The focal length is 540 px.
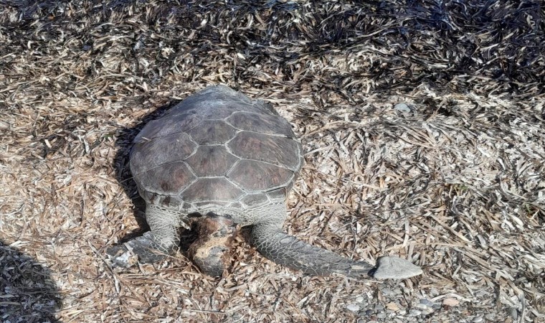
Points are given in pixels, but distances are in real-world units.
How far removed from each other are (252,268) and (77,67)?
2896 mm

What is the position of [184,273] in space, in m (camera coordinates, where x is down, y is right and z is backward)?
(0.70, -0.55, -3.40)

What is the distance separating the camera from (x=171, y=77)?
5035 mm

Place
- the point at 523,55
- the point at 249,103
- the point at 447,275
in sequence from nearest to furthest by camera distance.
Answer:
the point at 447,275
the point at 249,103
the point at 523,55

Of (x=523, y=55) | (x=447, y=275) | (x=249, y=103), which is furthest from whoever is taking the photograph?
(x=523, y=55)

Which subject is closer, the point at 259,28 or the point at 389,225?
the point at 389,225

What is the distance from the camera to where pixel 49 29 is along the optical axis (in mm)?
5633

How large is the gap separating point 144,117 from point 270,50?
1374mm

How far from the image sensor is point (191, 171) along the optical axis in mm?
3494

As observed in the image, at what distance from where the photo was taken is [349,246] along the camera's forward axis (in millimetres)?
3535

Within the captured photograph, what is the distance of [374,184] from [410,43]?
1788 mm

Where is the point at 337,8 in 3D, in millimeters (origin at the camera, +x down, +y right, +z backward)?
(-1527, 647, -5422)

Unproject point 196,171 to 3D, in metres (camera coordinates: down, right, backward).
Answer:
(0.06, -0.49, -3.49)

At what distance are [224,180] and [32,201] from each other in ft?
4.77

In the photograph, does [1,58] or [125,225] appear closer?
[125,225]

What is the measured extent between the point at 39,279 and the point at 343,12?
3662 mm

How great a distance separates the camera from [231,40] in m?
5.29

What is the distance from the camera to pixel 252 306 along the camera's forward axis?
320 cm

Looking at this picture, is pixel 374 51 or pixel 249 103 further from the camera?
pixel 374 51

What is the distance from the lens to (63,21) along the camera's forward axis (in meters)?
5.71

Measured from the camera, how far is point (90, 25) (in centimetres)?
558

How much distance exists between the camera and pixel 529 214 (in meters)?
3.68

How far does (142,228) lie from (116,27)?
2.57 metres
